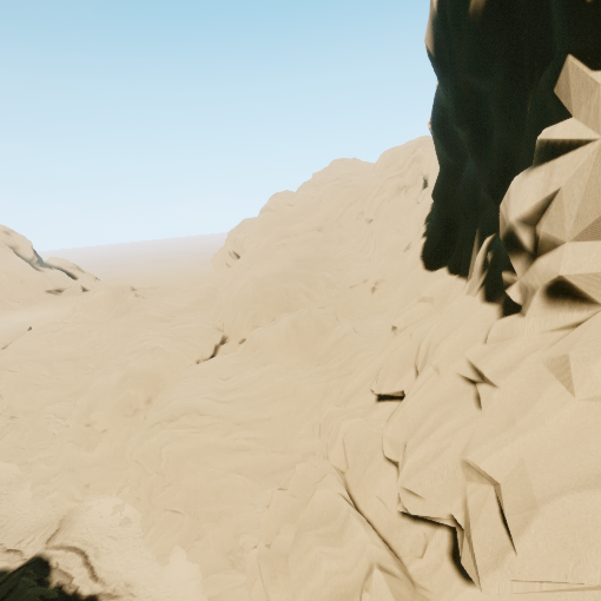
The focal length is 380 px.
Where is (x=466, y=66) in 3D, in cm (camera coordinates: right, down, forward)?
(321, -451, 754)

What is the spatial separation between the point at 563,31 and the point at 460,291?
6981 mm

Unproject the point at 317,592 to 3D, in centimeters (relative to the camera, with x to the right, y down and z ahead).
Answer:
(32, 551, 681)

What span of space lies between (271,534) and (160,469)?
65.6ft

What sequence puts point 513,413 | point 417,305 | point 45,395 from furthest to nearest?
point 45,395
point 417,305
point 513,413

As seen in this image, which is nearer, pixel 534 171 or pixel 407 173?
pixel 534 171

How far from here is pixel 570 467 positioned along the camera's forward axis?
166 inches

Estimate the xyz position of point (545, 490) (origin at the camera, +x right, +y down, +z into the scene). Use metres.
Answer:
(2.78, 2.17, 4.13)

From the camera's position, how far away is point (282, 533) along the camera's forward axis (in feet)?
28.2

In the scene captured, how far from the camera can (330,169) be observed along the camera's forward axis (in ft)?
179

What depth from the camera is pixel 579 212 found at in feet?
16.5

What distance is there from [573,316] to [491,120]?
16.5 ft

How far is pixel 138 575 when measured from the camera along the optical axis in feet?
82.3

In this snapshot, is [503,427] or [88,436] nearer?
[503,427]

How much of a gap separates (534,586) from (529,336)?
3.49 meters

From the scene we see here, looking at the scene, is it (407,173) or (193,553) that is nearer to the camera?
(193,553)

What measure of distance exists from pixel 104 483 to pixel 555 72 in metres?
39.0

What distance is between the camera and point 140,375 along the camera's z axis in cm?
3270

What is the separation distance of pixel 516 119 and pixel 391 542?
8.33 meters

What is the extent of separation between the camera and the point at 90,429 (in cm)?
3470

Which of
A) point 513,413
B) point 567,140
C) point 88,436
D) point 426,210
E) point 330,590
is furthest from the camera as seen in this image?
point 88,436

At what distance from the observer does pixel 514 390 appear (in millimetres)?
5568

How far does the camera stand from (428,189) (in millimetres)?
17930
